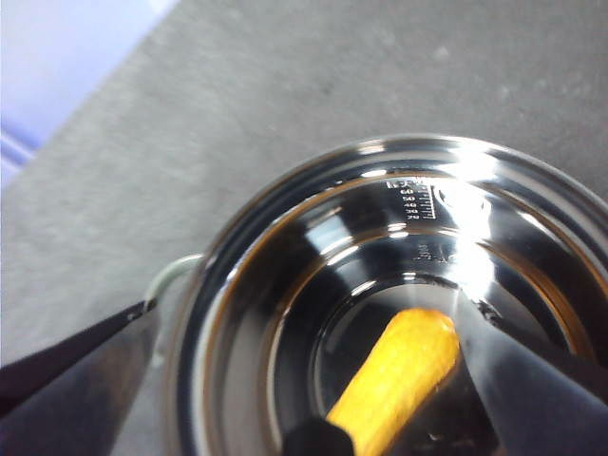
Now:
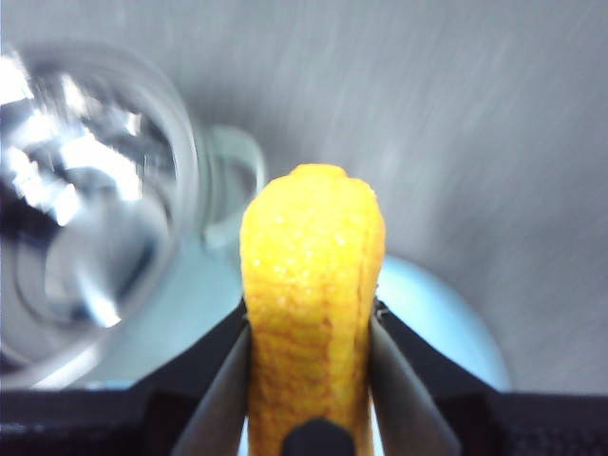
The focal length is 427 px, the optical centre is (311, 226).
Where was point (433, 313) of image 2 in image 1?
out of view
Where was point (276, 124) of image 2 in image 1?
out of view
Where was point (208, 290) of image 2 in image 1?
out of view
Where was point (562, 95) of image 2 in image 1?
out of view
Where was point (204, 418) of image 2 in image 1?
on the gripper
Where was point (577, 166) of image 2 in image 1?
out of view
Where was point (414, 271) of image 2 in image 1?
out of view
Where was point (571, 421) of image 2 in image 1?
on the gripper
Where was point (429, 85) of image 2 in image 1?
out of view
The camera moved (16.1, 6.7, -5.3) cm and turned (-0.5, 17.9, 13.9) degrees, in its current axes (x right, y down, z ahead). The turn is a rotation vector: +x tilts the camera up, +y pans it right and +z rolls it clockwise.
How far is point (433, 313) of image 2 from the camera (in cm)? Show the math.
In image 1: out of view, so can't triangulate
Depth by eye ≈ 31.8 cm
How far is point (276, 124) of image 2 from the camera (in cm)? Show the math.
In image 1: out of view, so can't triangulate
Depth by eye ≈ 40.8 cm
